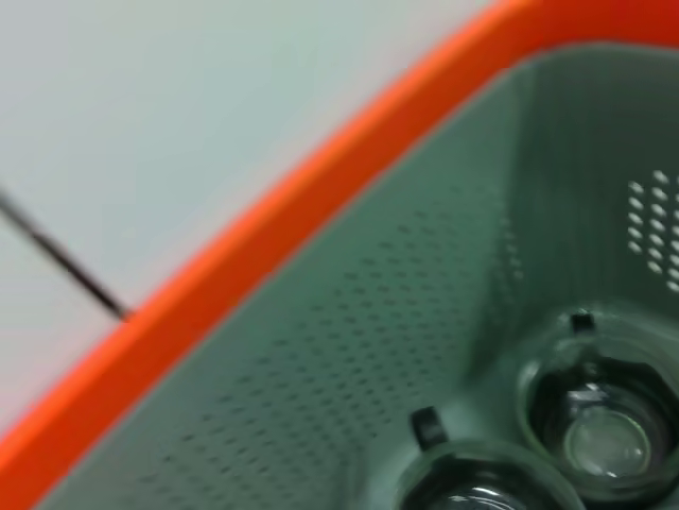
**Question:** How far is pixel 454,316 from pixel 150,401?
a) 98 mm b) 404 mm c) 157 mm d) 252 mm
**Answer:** c)

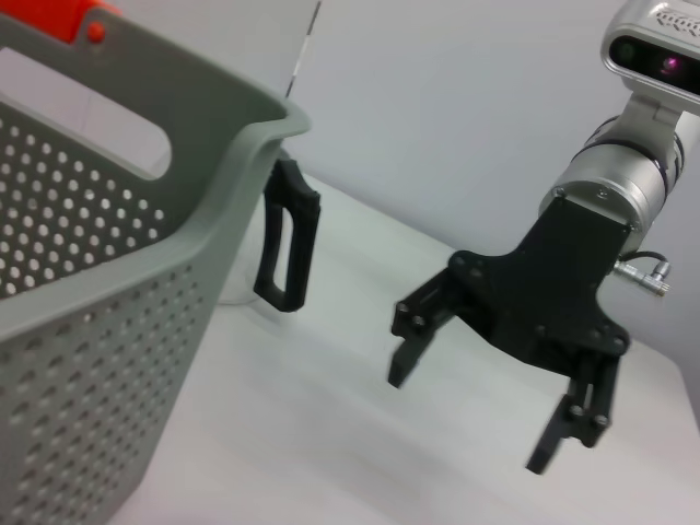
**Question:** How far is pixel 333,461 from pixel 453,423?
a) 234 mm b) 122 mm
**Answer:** b)

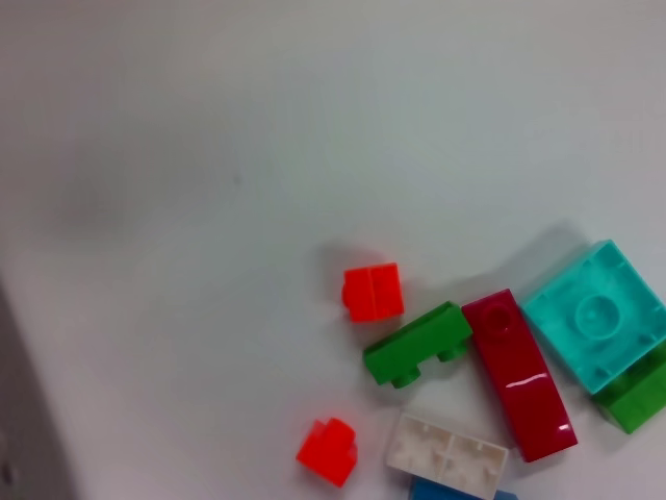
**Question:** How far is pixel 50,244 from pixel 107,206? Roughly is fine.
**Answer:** 22 mm.

